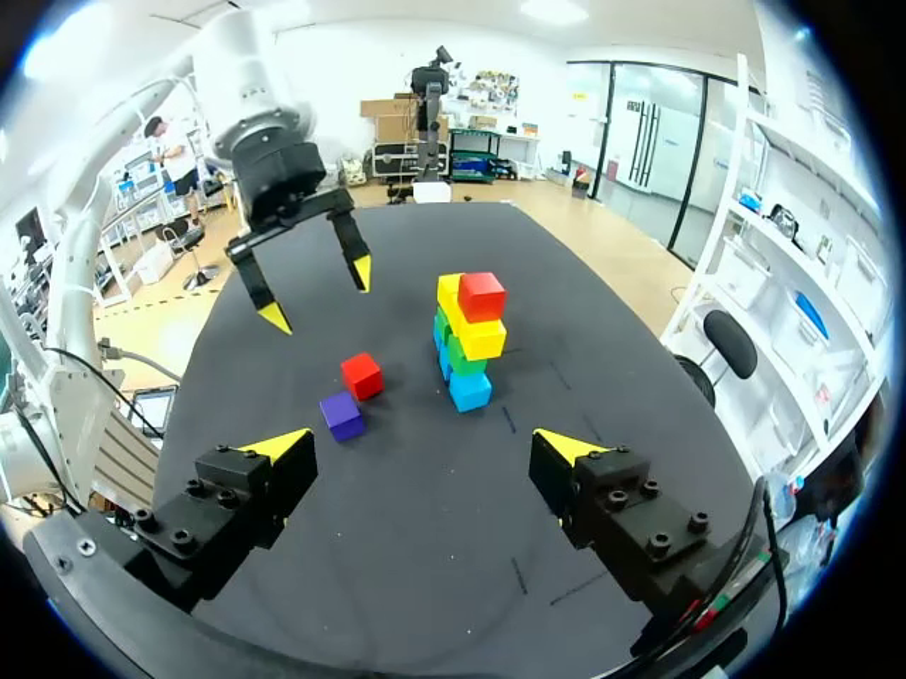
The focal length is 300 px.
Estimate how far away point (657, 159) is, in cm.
245.9
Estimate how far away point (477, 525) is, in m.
0.20
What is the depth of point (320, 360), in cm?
32.4
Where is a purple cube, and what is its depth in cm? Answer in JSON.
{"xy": [341, 413], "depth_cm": 24.1}
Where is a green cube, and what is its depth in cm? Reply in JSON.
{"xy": [460, 364], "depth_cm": 26.5}
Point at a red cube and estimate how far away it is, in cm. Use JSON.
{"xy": [363, 375], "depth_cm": 27.4}
